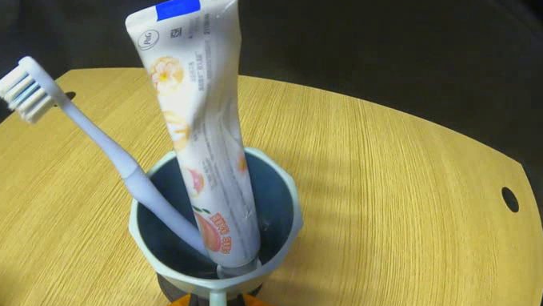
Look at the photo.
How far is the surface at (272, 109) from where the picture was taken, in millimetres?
~311 mm
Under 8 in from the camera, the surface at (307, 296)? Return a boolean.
true
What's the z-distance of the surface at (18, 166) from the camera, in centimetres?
~21 cm
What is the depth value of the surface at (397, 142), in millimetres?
~291 mm
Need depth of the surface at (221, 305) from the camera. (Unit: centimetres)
~9 cm
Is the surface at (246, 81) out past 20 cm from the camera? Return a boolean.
true
